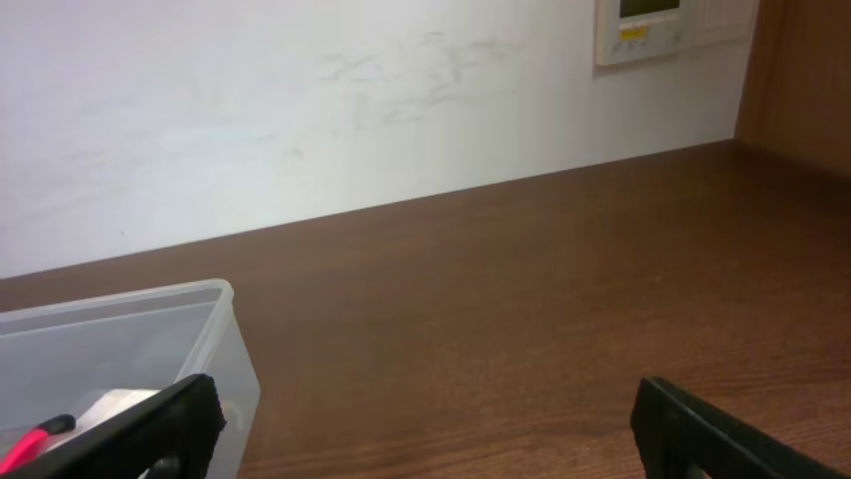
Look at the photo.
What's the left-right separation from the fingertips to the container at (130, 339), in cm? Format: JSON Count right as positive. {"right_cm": -21.2}
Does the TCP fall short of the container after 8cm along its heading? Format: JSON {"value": true}
